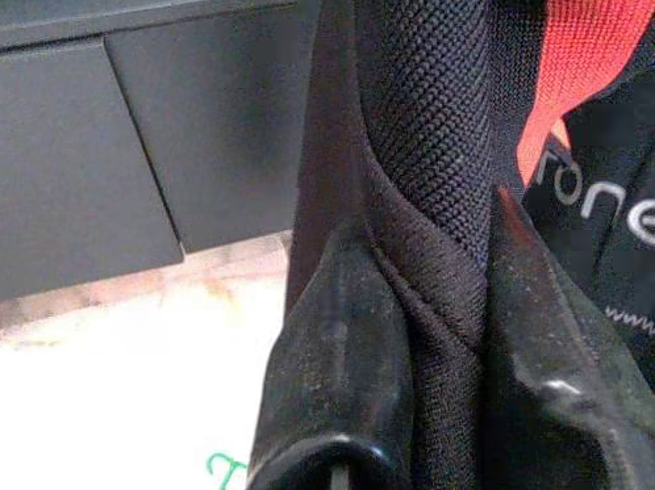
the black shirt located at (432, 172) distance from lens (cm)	7
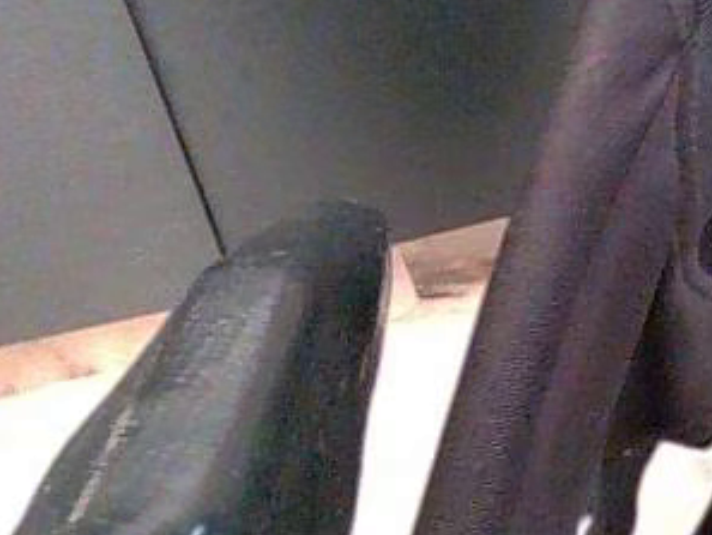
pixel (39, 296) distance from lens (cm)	76
